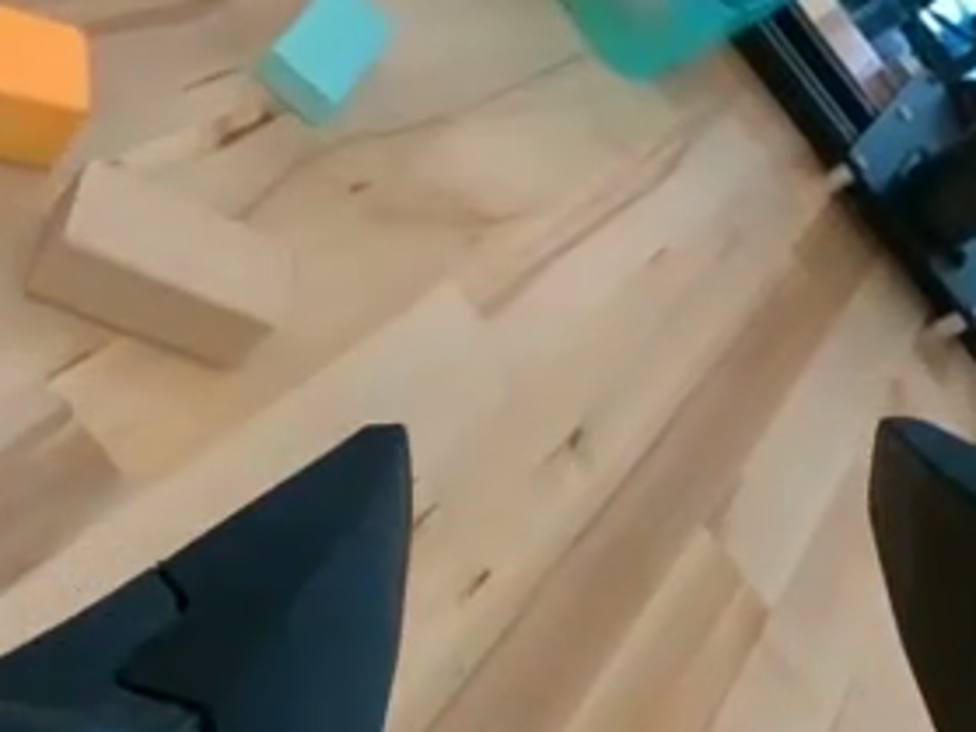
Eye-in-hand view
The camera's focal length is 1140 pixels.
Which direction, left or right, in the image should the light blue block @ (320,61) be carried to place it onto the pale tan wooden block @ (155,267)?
Left.
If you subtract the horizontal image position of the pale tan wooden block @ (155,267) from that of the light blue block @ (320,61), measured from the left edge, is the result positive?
Yes.
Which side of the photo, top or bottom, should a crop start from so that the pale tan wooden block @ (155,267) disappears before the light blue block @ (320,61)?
Bottom.
